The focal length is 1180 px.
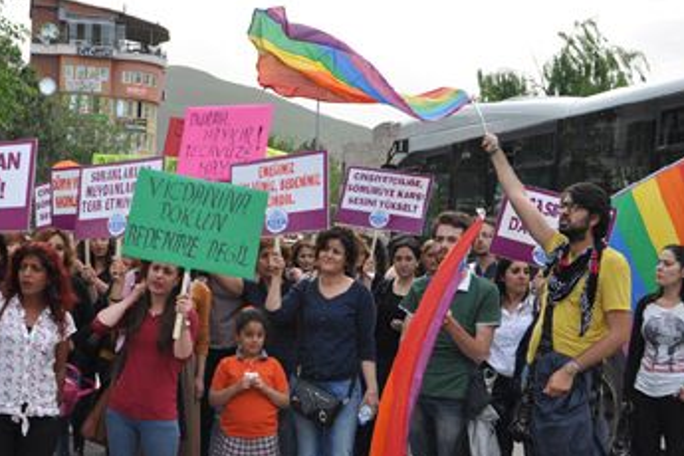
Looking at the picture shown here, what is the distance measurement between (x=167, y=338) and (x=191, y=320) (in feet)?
1.04

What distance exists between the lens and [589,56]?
38435mm

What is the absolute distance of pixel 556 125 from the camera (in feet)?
37.6

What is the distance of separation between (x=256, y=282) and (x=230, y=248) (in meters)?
1.61

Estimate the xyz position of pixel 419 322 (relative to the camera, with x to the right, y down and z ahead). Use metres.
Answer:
(0.36, 0.44, 5.47)

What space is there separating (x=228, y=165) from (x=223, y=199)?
300 centimetres

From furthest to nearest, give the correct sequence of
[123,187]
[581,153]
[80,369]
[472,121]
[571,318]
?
[472,121] > [581,153] > [123,187] > [80,369] > [571,318]

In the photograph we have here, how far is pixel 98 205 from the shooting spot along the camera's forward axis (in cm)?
884

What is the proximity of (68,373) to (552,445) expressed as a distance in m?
2.75

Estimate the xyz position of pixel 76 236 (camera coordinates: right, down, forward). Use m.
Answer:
(-2.01, 0.06, 8.84)

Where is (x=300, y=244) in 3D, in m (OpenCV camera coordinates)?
(-0.33, 0.13, 9.39)

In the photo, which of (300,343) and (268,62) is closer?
(300,343)

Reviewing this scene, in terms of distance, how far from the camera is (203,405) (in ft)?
25.9

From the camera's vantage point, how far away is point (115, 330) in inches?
242

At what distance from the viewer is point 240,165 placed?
28.2 feet

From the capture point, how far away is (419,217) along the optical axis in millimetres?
10146

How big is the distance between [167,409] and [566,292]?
6.80 ft

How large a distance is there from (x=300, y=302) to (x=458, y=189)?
7.94m

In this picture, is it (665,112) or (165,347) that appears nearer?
(165,347)

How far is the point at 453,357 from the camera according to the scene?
19.7 ft

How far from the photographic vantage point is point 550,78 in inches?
1537

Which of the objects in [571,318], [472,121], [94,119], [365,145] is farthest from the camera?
[94,119]

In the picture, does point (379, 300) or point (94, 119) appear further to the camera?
point (94, 119)
